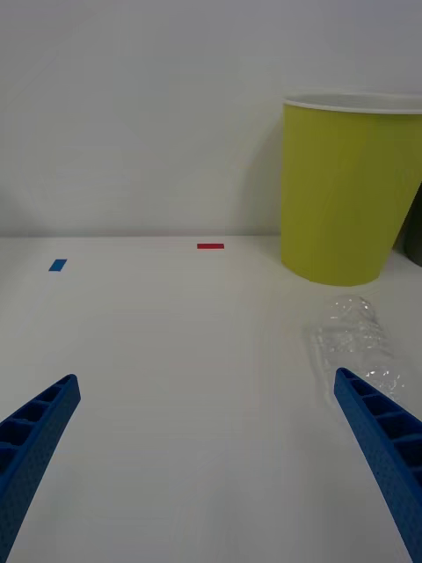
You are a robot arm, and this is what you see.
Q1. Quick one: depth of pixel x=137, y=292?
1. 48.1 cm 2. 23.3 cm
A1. 1.

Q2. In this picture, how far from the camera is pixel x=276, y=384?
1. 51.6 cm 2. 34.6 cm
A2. 2.

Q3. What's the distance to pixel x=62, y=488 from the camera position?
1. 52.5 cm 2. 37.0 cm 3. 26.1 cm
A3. 3.

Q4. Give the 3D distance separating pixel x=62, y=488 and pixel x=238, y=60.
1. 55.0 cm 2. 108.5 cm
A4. 1.

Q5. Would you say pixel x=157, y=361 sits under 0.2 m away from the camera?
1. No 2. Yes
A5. 1.

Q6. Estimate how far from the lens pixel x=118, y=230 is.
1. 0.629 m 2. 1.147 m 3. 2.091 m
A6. 1.

